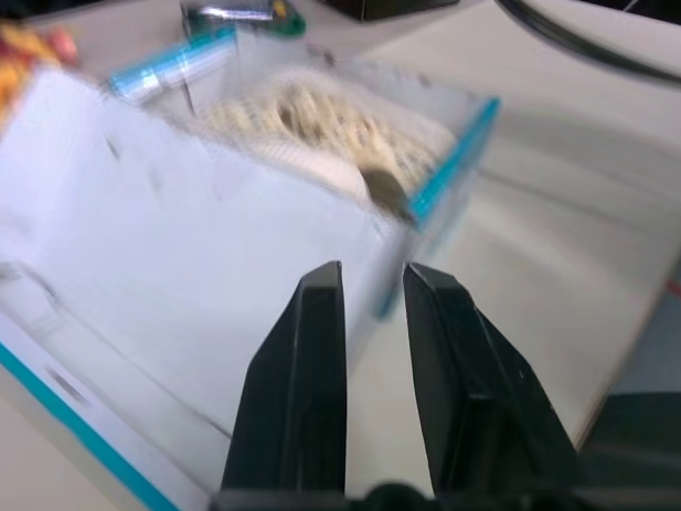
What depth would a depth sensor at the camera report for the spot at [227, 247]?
201 millimeters
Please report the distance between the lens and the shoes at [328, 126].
276 millimeters
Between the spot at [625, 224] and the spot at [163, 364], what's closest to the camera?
the spot at [163, 364]
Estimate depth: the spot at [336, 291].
79 millimeters
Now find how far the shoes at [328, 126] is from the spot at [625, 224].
222 millimeters
